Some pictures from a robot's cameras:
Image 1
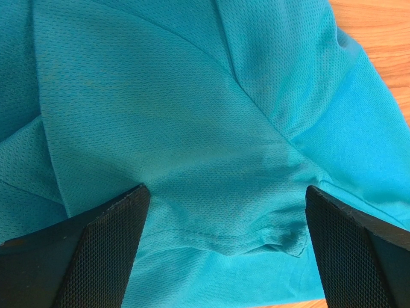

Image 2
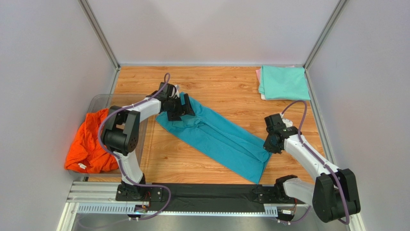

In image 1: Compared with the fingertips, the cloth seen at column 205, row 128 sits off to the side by 0.01m left.
